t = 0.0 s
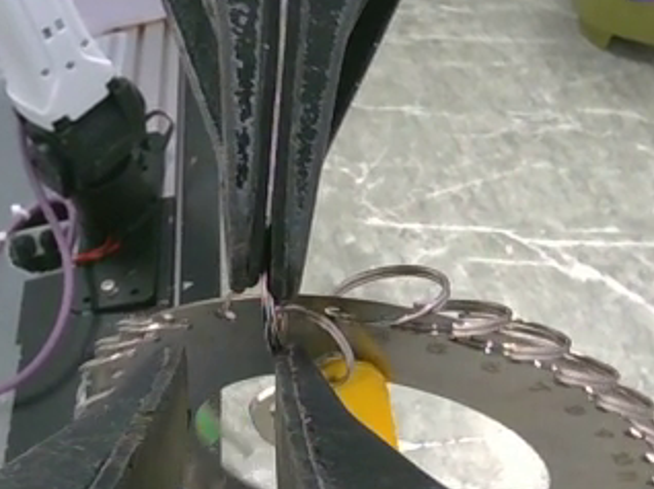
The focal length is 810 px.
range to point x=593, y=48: 73.4 cm
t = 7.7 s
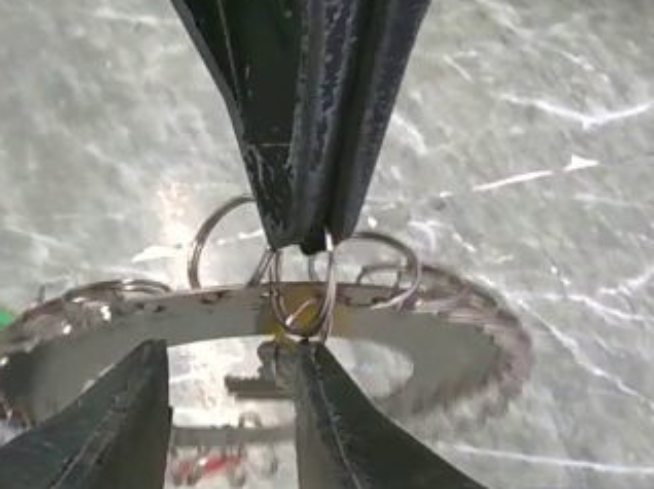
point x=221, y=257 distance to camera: 49.3 cm
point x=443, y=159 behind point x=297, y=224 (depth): 42.2 cm
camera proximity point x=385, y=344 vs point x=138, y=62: Point x=385, y=344
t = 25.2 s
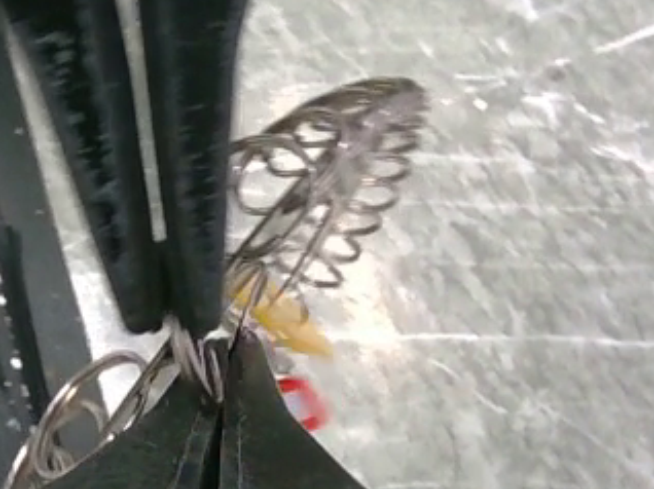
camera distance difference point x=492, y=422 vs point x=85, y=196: 33.0 cm
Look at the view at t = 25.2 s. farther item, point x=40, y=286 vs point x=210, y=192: Point x=40, y=286
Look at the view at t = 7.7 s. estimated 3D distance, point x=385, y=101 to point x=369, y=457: 6.0 cm
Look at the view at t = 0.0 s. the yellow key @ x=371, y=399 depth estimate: 17.2 cm
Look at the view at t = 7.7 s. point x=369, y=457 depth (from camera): 9.1 cm
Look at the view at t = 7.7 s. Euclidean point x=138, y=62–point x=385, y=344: 42.2 cm
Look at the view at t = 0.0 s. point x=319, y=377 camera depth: 12.4 cm
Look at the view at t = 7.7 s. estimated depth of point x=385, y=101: 12.9 cm
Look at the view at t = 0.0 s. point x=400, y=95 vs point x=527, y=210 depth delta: 11.2 cm
